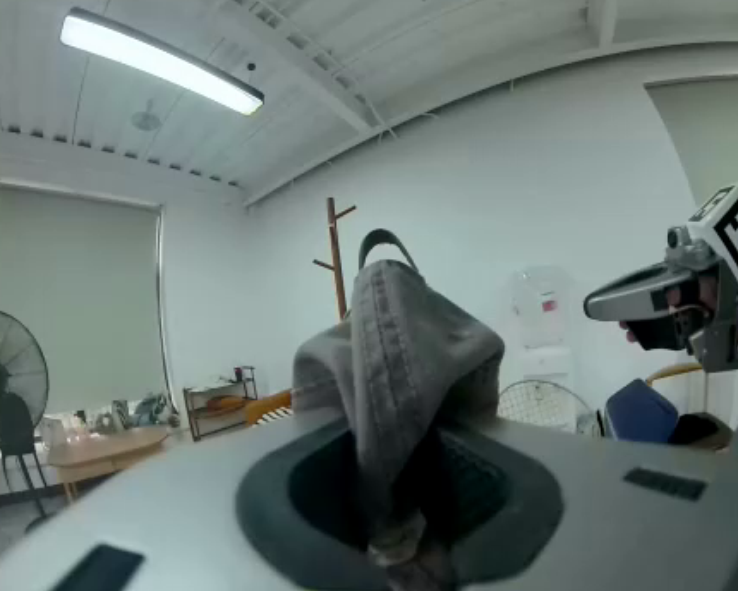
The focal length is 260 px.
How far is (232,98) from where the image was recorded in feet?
3.869

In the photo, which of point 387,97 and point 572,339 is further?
point 387,97

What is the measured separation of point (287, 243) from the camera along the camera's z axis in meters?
2.725

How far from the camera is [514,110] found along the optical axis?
1.459m

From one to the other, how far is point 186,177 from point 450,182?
8.824 feet

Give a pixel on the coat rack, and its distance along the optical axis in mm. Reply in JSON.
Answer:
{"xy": [335, 251], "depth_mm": 1035}

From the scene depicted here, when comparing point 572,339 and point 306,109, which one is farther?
point 306,109

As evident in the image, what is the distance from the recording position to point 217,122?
5.692 feet

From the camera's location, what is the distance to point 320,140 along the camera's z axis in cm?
220.9

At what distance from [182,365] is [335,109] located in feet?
8.655

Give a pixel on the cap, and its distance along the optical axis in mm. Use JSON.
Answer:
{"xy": [395, 353], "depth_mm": 88}

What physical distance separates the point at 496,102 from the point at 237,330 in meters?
3.310

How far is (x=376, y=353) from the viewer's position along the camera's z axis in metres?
0.089

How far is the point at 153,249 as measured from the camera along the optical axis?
2.215 m

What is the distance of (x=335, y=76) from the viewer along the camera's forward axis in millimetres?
1498

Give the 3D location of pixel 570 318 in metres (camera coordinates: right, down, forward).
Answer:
(1.200, 0.157, 1.298)

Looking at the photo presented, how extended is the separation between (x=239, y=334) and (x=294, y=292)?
2.749ft

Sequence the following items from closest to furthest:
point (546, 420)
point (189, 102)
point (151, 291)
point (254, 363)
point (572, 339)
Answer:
point (546, 420), point (572, 339), point (189, 102), point (151, 291), point (254, 363)

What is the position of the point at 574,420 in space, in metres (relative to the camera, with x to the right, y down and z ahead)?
(1.079, 0.691, 1.088)
